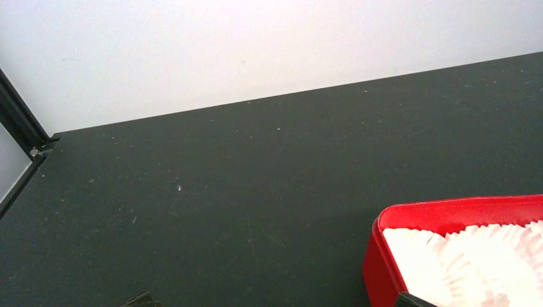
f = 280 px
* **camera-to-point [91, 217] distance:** 11.2 in
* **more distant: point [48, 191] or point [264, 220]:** point [48, 191]
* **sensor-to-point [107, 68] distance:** 16.5 in
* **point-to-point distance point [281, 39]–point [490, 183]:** 13.5 in
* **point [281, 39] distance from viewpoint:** 17.6 in
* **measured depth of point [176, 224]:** 10.6 in
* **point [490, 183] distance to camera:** 10.9 in
